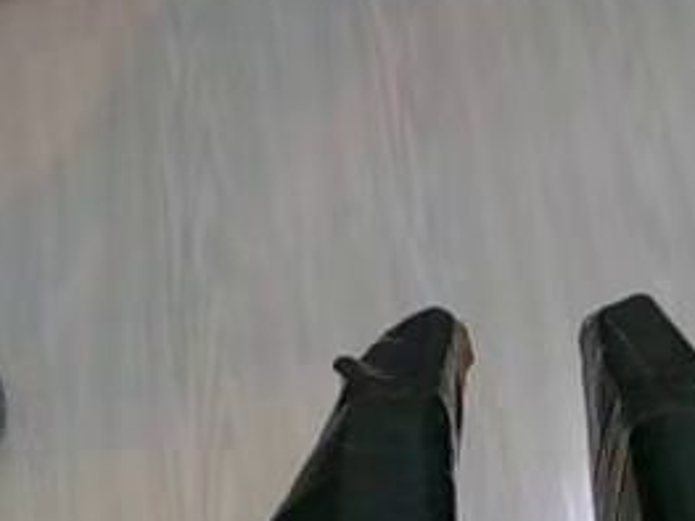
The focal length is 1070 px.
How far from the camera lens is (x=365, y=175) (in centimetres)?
79.1

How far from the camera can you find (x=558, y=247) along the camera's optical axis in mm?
747

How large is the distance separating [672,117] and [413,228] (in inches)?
8.23

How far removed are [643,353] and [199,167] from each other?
741 millimetres

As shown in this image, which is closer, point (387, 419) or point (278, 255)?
point (387, 419)

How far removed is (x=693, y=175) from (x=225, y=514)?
40.2 cm

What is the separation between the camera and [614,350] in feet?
0.298

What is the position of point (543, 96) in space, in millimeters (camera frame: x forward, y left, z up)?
(793, -148, 125)

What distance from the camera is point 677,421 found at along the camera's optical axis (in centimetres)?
7.9

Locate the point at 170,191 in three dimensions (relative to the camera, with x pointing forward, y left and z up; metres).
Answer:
(0.808, 0.131, 0.053)

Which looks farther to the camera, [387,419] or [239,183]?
[239,183]

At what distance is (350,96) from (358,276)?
0.487 ft

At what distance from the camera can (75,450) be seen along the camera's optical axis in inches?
29.30

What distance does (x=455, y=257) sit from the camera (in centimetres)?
75.7

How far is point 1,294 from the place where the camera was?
79.8 cm

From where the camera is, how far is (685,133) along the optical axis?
76.5 centimetres

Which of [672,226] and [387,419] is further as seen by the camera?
[672,226]

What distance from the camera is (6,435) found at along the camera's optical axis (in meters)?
0.755

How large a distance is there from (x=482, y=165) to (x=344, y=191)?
10.3 cm

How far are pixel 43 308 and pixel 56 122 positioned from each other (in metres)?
0.157

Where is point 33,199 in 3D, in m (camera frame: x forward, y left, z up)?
(0.827, 0.238, 0.048)
